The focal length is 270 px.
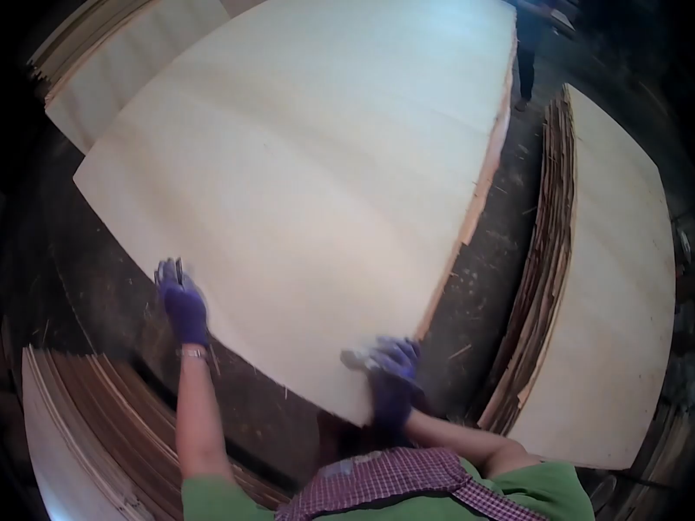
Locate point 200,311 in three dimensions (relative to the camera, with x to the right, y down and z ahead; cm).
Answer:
(-25.4, 8.9, 40.6)

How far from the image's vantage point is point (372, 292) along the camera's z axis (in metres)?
0.414

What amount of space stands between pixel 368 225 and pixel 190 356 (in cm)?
37.6

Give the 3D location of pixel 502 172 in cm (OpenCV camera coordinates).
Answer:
(109.2, -61.5, 158.5)

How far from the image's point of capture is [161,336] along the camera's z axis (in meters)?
1.357

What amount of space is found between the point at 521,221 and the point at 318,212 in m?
1.509

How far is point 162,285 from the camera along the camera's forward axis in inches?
16.15

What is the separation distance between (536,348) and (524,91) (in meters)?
2.248

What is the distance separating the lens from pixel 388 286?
0.417 meters

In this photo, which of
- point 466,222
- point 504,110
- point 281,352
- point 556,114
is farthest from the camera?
point 556,114

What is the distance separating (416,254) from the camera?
43.8cm

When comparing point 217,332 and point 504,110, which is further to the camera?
point 504,110

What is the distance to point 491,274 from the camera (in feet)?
4.382

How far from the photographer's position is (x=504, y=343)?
105.2 cm

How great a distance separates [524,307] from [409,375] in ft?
3.310

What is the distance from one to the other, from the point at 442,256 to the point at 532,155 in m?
1.848

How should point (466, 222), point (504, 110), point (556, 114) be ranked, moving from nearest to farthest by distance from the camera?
point (466, 222) < point (504, 110) < point (556, 114)

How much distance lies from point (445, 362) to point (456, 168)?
1141mm

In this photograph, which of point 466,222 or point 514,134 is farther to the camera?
point 514,134

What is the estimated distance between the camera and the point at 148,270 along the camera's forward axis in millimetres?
444

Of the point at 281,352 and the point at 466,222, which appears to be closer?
the point at 281,352

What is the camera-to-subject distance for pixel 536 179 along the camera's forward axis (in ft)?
4.917

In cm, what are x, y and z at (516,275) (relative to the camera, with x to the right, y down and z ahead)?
(94.7, 9.4, 128.7)
